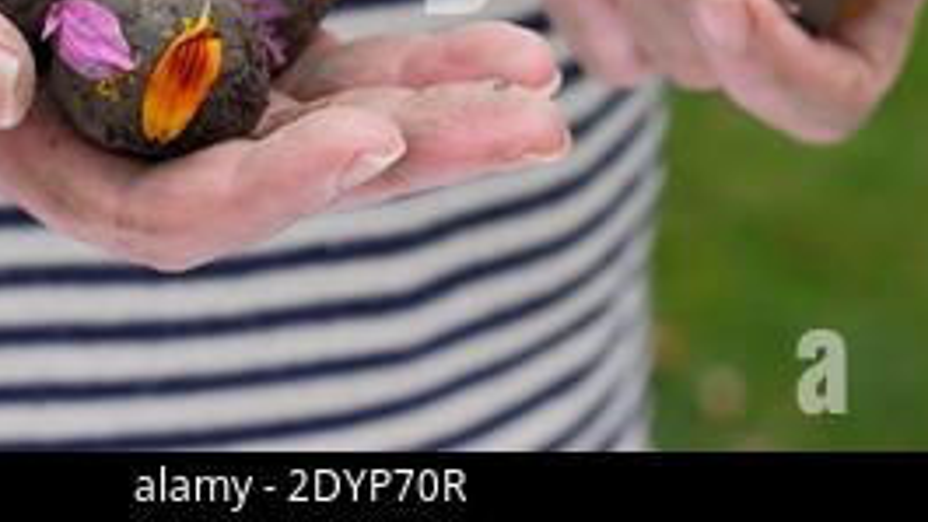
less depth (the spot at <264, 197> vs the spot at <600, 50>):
the spot at <264, 197>
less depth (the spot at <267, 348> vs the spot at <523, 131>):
the spot at <523, 131>
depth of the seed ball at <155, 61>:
61 cm
